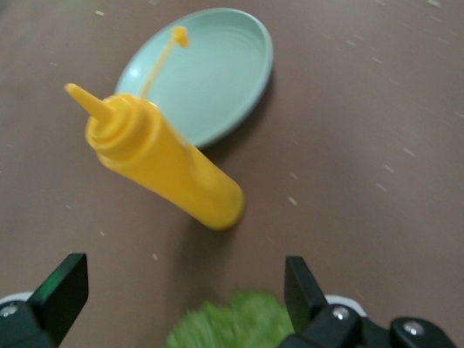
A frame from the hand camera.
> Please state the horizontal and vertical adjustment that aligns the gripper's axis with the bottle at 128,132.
Left: 1.4 inches, up: 2.4 inches.
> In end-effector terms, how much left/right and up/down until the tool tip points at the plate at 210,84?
Right: 0.5 inches, up: 3.8 inches.
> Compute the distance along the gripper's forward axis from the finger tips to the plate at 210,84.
9.0 inches.
